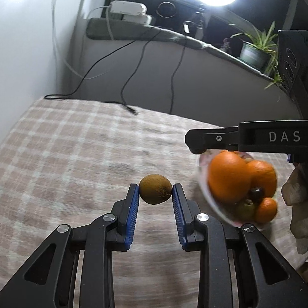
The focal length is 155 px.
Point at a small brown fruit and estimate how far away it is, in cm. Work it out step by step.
Pixel: (156, 189)
Endpoints: (138, 189), (172, 189)
Apparent span = 172 - 138 = 34 px
Real span ≈ 2.5 cm
Distance = focal length · real span / apparent span = 155 · 2.5 / 34 = 11.4 cm
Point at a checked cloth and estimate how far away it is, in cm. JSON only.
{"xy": [58, 157], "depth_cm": 19.3}
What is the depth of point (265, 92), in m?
0.593
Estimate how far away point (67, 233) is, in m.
0.061
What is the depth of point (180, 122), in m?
0.352
